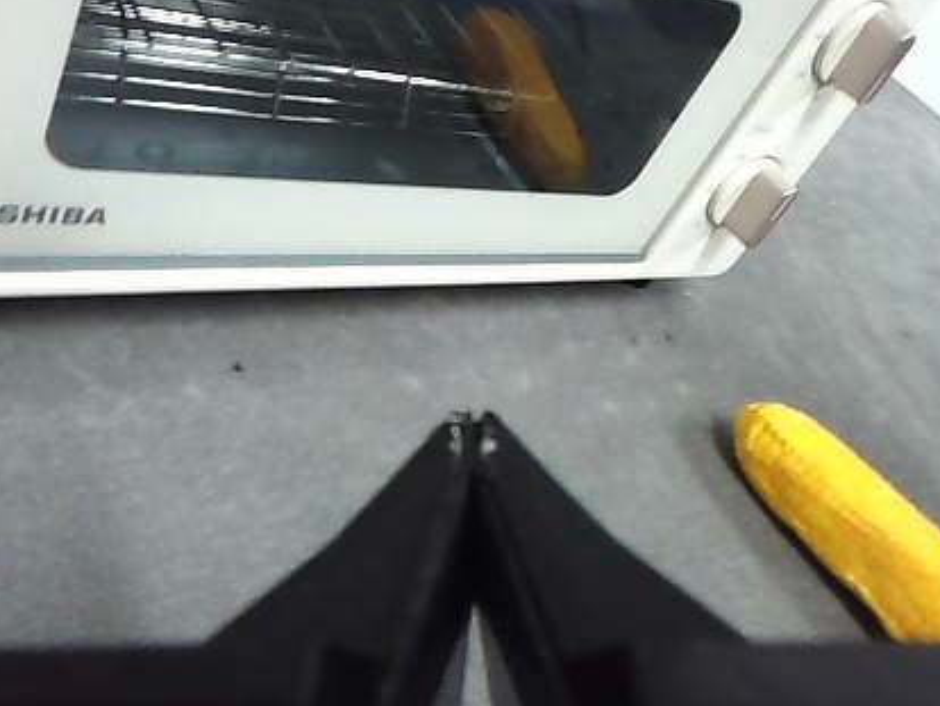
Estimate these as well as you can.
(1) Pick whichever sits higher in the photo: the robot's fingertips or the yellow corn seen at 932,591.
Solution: the robot's fingertips
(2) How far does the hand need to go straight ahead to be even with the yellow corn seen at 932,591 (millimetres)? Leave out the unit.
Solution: 193
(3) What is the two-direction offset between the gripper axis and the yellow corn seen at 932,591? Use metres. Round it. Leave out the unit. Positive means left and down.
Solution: [-0.16, 0.17]
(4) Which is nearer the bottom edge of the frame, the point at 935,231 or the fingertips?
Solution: the fingertips
